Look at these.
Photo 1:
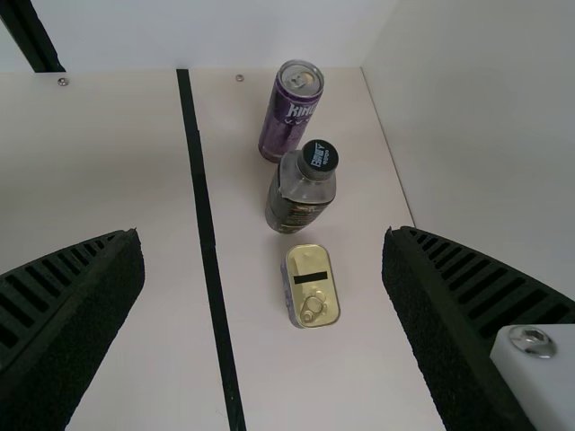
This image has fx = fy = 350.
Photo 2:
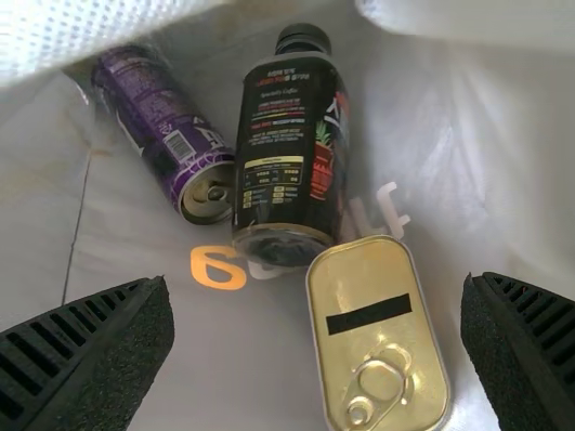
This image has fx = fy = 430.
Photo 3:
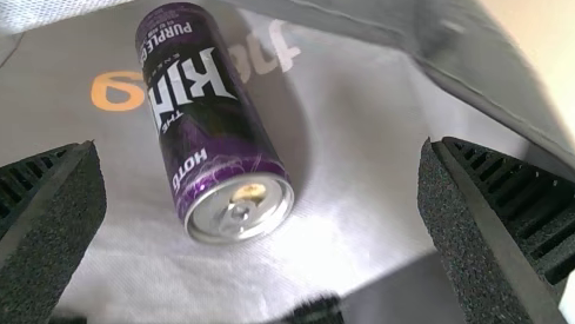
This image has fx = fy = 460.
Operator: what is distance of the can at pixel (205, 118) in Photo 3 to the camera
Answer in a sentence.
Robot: Along the camera's viewing axis, the can at pixel (205, 118) in Photo 3 is 24.1 cm out.
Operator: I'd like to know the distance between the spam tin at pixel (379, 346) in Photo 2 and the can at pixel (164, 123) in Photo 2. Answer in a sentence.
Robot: distance from the spam tin at pixel (379, 346) in Photo 2 to the can at pixel (164, 123) in Photo 2 is roughly 23.1 cm
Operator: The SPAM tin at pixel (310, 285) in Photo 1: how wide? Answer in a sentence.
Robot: From the image, the width of the SPAM tin at pixel (310, 285) in Photo 1 is estimated at 6.2 cm.
